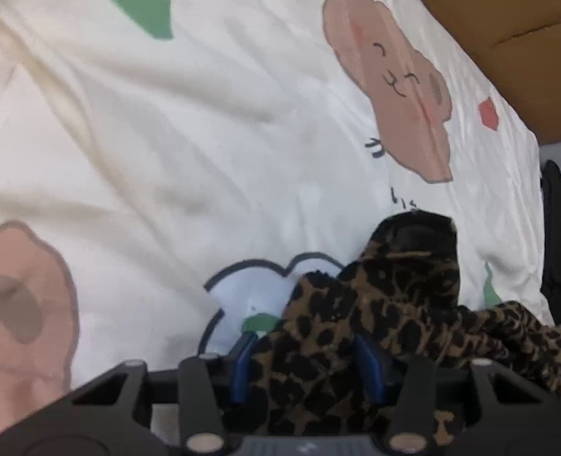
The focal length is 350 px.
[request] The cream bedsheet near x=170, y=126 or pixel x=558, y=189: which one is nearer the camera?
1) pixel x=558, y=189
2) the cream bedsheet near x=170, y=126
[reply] 2) the cream bedsheet near x=170, y=126
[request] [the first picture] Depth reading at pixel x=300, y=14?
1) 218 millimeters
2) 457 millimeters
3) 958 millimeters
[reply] 1) 218 millimeters
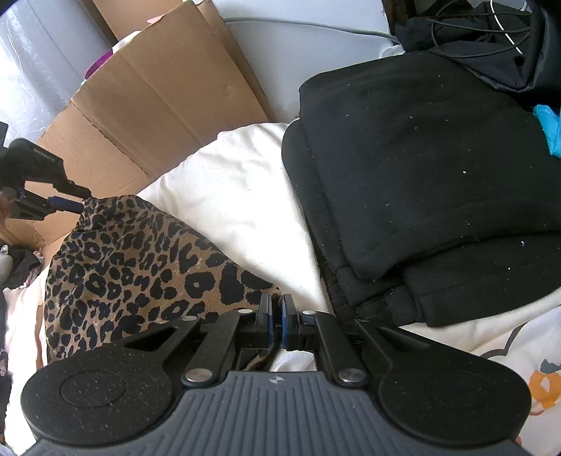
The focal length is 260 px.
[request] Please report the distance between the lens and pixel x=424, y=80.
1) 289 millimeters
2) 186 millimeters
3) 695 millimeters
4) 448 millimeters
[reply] 2) 186 millimeters
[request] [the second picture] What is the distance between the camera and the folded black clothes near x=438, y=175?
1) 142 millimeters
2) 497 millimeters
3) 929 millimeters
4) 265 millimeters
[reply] 1) 142 millimeters
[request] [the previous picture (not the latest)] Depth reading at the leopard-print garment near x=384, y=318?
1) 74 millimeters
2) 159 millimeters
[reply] 2) 159 millimeters
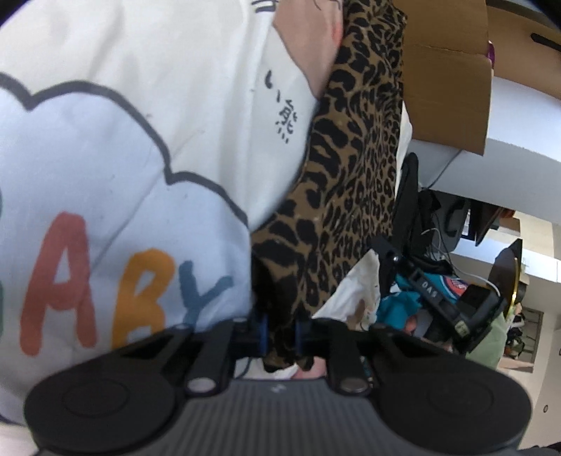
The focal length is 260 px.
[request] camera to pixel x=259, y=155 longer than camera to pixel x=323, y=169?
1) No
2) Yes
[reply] 1) No
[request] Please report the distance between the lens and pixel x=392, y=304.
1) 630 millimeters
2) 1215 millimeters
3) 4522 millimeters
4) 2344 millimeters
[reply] 1) 630 millimeters
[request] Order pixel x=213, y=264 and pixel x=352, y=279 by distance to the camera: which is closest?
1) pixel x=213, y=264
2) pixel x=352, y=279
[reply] 1) pixel x=213, y=264
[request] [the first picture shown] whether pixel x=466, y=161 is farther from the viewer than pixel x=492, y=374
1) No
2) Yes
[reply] 2) Yes
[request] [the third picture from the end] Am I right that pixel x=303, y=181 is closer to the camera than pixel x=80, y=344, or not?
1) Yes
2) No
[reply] 2) No
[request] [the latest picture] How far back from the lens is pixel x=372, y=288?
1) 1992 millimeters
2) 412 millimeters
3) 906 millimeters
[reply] 2) 412 millimeters
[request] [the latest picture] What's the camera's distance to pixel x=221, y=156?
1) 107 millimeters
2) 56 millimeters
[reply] 1) 107 millimeters
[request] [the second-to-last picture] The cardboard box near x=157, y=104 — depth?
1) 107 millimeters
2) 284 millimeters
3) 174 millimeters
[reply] 2) 284 millimeters
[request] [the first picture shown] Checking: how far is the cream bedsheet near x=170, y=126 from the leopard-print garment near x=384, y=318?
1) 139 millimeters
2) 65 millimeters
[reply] 1) 139 millimeters
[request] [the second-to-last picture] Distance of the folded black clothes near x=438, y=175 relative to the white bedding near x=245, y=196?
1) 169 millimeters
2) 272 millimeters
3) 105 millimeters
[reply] 1) 169 millimeters
